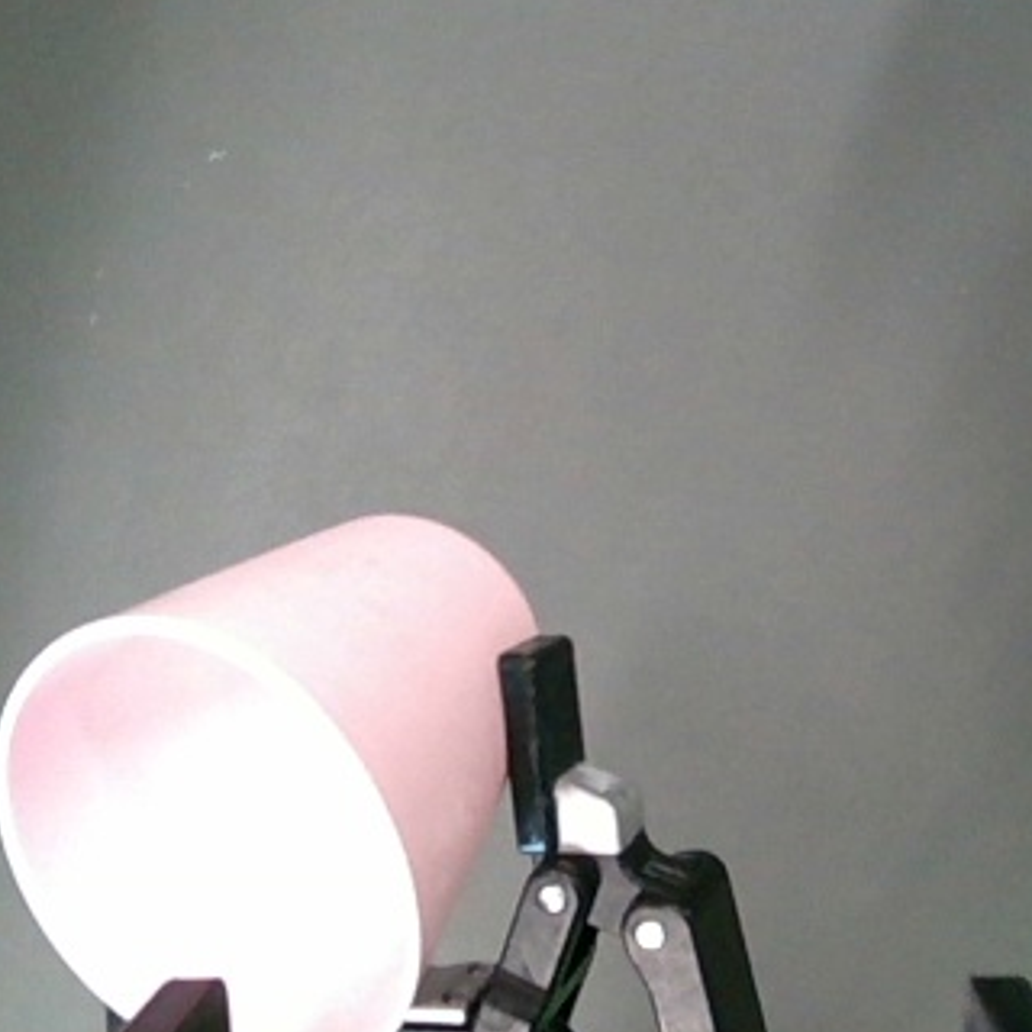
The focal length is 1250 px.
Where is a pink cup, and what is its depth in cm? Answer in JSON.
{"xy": [249, 769], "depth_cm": 23.3}
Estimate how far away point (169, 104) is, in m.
0.54
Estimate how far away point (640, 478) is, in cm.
59.3
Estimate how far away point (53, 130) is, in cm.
54.3
